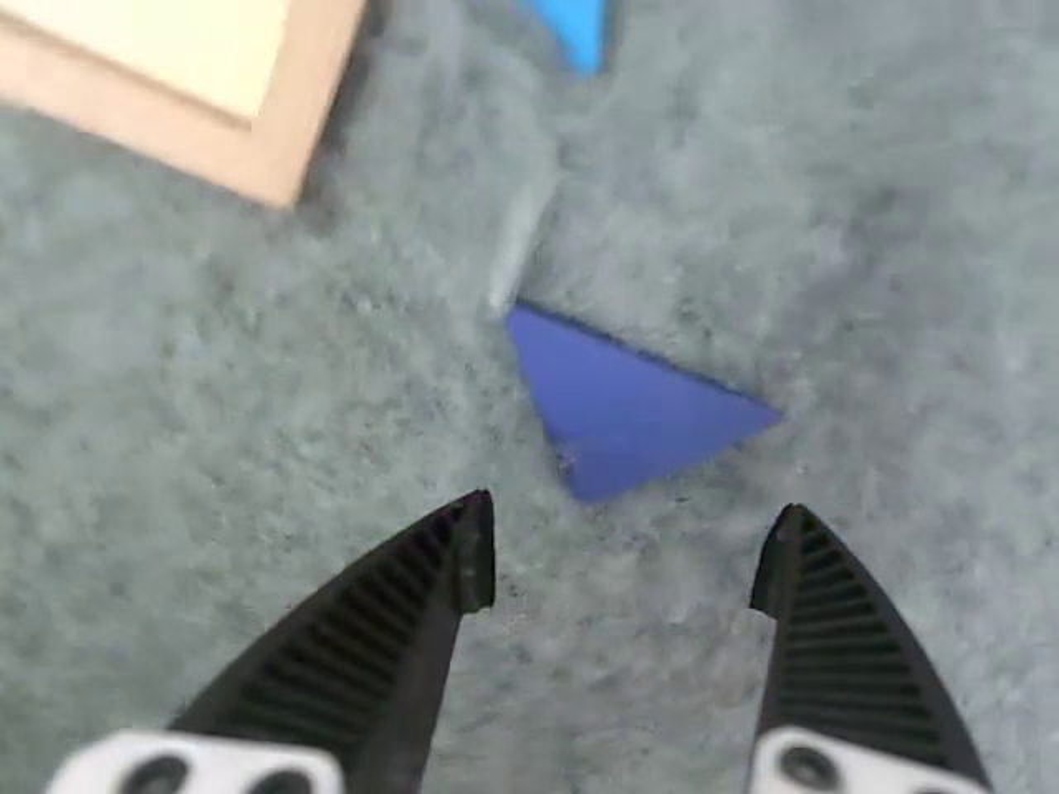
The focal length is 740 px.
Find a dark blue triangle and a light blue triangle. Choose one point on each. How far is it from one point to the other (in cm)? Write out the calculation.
Dark blue triangle: pixel (637, 414), depth ~ 15.6 cm
Light blue triangle: pixel (575, 25), depth ~ 12.9 cm
Difference across the image ~ 6.9 cm
Depth difference = 15.6 - 12.9 = 2.7 cm
Straight-line distance = sqrt(difference across the image**2 + depth difference**2) = sqrt(6.9**2 + 2.7**2) = 7.4 cm
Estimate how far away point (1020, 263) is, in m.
0.171
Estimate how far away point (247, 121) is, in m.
0.125
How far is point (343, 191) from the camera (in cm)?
13.8
